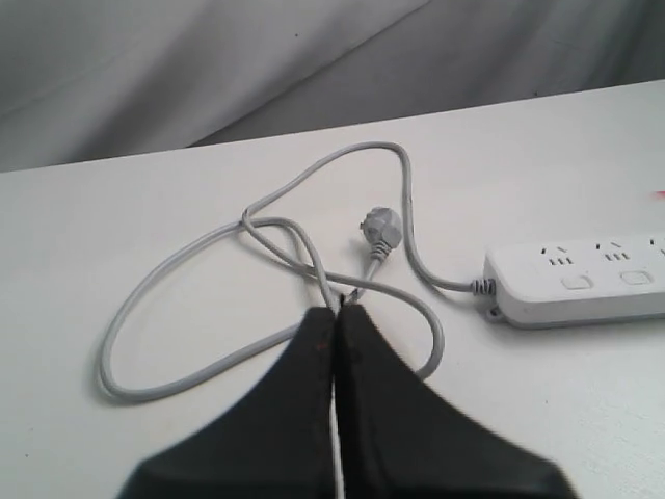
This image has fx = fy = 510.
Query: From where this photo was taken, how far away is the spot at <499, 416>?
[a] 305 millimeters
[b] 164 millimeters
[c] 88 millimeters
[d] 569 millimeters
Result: a
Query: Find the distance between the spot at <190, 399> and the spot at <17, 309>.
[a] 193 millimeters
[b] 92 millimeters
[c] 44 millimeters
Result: a
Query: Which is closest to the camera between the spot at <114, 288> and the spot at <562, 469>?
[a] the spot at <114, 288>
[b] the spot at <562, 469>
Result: b
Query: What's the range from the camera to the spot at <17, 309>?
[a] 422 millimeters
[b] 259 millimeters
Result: a
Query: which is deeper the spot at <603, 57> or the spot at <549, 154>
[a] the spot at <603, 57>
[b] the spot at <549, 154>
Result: a
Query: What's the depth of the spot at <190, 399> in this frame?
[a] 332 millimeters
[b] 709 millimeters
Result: a
